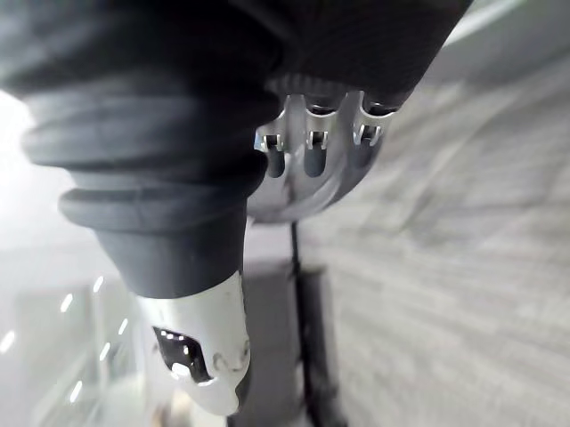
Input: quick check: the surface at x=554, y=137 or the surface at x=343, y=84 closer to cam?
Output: the surface at x=343, y=84
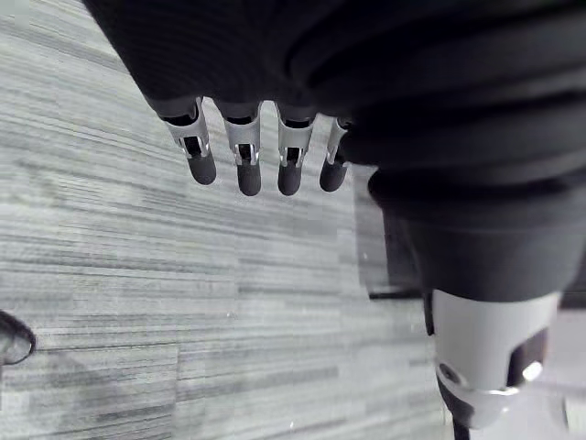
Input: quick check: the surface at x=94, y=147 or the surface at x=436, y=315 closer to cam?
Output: the surface at x=436, y=315
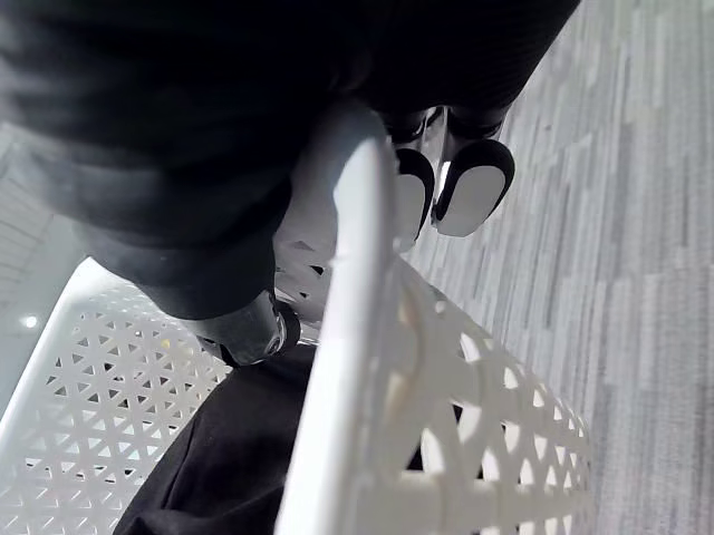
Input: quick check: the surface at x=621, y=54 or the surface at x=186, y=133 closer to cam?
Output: the surface at x=186, y=133
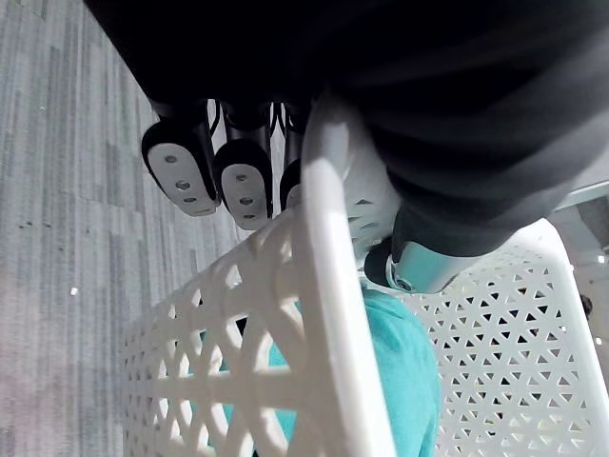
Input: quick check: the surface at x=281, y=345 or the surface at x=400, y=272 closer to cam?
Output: the surface at x=281, y=345
